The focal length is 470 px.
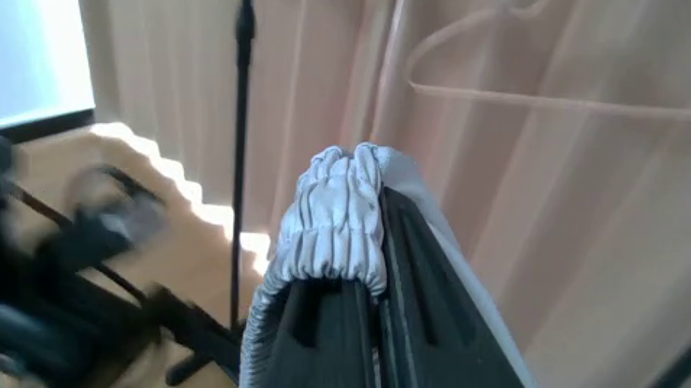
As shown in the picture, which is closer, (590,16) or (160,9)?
(590,16)

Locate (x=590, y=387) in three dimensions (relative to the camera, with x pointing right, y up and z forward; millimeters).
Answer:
(512, -406, 977)

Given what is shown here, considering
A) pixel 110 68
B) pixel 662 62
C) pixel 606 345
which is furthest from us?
pixel 110 68

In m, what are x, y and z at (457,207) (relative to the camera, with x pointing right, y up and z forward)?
(0.222, -0.029, 0.957)

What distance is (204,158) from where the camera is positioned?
133.9 centimetres

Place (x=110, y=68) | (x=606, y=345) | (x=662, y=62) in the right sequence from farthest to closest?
(x=110, y=68) > (x=606, y=345) > (x=662, y=62)

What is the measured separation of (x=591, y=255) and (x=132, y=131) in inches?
51.81

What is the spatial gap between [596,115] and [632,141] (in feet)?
0.219

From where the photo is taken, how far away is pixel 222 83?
114.4cm

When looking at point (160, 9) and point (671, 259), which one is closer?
point (671, 259)

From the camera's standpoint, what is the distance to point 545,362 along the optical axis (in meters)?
1.013

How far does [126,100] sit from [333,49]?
79.1cm

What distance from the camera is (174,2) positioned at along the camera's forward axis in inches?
43.82

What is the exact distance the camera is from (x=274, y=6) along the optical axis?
98.8 centimetres

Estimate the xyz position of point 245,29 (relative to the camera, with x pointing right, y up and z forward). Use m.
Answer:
(-0.158, 0.257, 0.748)

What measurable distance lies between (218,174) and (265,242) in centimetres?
24.0

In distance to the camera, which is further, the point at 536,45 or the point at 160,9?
the point at 160,9

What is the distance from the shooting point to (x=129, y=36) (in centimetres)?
126.6

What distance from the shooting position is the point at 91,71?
1467 millimetres

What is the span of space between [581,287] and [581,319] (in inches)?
3.01

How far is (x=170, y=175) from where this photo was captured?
4.807 feet

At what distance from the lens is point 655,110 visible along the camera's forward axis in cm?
71.5

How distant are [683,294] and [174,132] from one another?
124.9cm
